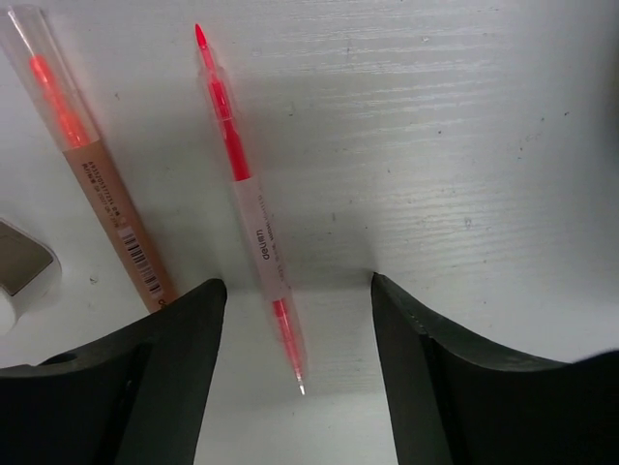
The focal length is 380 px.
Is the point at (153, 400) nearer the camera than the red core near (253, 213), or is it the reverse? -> point at (153, 400)
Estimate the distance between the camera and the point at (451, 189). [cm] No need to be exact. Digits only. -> 14
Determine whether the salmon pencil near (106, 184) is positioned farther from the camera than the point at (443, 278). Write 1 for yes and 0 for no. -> 0
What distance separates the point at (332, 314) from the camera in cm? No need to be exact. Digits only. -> 16
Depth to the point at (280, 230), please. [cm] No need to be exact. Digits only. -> 14
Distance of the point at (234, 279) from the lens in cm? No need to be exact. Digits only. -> 15
